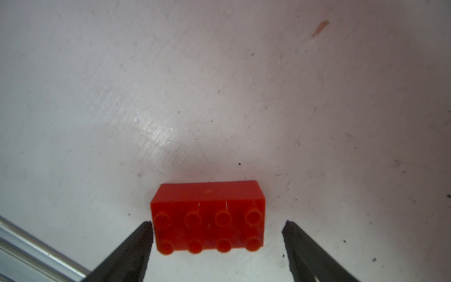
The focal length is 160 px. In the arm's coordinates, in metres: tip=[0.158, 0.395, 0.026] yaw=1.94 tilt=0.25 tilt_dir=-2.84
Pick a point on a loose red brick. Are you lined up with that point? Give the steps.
Loose red brick: at (207, 195)
Going straight down, the gripper lands at: (220, 231)
Error right in the picture ≈ -0.008 m
Error up in the picture ≈ 0.021 m
Picture right, in the arm's axes = (cos(yaw), sin(yaw)) = (cos(1.94), sin(1.94)) = (-0.361, 0.933)
Picture up, in the arm's axes = (-sin(yaw), cos(yaw)) = (-0.933, -0.361)
Move = error right × picture right + error up × picture up = -0.008 × (-0.361, 0.933) + 0.021 × (-0.933, -0.361) = (-0.017, -0.015) m
Goal = tip + move = (0.158, 0.395) + (-0.017, -0.015) = (0.141, 0.380) m
Distance to move = √((-0.017)² + (-0.015)²) = 0.023 m
Lined up (within 0.02 m)? 0.023 ≥ 0.02, so no
